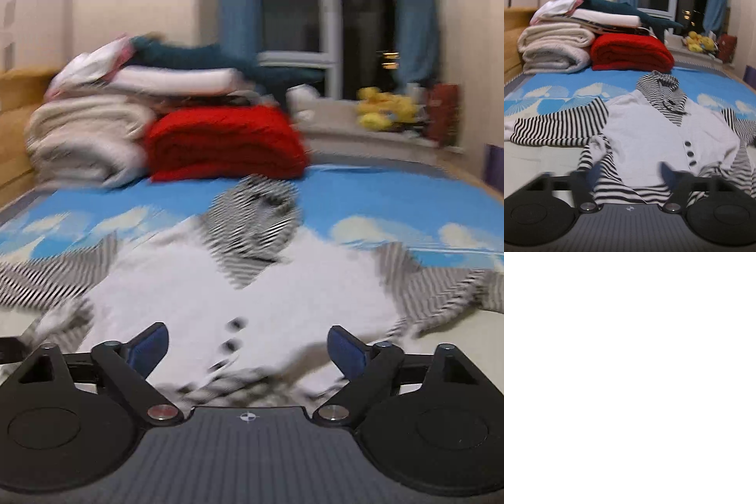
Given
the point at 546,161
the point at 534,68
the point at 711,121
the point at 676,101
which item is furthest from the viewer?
the point at 534,68

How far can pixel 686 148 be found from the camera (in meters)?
0.402

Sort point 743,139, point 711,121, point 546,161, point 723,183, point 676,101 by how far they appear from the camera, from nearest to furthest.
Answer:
point 723,183, point 546,161, point 743,139, point 711,121, point 676,101

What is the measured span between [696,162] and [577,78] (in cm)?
77.5

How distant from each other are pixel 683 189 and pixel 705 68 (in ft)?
5.301

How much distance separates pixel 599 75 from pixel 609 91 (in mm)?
252

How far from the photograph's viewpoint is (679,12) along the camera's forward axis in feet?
5.447

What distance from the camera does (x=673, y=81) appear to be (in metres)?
0.763

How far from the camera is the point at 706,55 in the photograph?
1324 millimetres

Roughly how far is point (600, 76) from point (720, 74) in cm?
122.8

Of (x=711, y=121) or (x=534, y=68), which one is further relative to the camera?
(x=534, y=68)

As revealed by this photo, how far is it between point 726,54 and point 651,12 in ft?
4.186

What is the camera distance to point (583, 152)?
0.318 meters

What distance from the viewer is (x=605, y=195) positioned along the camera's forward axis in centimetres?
23.7

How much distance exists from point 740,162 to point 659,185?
25.9 cm

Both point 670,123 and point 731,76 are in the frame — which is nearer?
point 670,123

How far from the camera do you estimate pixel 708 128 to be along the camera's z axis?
485 millimetres

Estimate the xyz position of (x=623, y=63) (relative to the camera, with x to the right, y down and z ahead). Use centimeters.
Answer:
(-4.6, -42.5, 92.4)

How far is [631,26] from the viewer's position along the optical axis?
0.830 m

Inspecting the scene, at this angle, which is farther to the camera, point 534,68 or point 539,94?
point 534,68

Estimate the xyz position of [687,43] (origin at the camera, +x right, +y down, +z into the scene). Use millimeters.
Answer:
(670, -985, 1418)

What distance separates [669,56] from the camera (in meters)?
0.905

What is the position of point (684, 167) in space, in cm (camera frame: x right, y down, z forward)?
(14.2, 10.7, 34.5)
